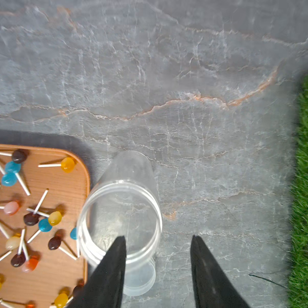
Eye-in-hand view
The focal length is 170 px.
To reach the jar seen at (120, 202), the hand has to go left.
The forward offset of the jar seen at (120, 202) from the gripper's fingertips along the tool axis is 0.108 meters.
